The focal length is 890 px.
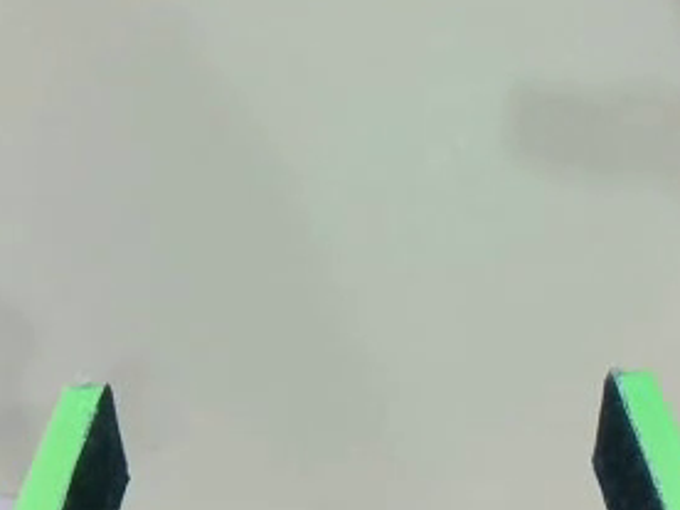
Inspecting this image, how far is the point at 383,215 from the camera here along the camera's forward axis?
0.403 m

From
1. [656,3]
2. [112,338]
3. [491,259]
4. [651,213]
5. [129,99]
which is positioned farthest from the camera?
[112,338]

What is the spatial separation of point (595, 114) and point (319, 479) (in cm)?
22.5

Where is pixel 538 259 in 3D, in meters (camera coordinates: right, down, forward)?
(0.087, 0.003, 0.388)

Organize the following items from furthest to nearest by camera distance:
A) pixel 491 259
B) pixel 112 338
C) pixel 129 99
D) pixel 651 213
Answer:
pixel 112 338 → pixel 129 99 → pixel 491 259 → pixel 651 213

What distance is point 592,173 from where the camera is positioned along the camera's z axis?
37.2 centimetres

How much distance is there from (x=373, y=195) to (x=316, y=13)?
0.086m

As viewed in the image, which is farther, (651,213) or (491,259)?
(491,259)

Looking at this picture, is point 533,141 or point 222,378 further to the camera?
point 222,378

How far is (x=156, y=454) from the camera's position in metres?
0.474

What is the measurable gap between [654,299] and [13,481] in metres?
0.381

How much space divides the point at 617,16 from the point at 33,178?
303 mm

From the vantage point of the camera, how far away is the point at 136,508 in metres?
0.488

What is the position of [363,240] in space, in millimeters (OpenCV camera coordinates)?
(11, -7, 409)

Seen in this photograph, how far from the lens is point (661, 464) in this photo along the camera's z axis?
0.367 ft

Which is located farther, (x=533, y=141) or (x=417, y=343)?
(x=417, y=343)

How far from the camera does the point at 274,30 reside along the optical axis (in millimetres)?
397

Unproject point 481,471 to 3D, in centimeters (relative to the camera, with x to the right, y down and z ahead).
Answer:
(6.8, 10.6, 42.1)

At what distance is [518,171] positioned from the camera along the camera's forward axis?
0.381m

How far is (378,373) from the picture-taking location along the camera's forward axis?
0.424m

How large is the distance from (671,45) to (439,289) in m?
0.149

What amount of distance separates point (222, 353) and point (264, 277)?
1.90 inches

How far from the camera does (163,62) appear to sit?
0.416 m
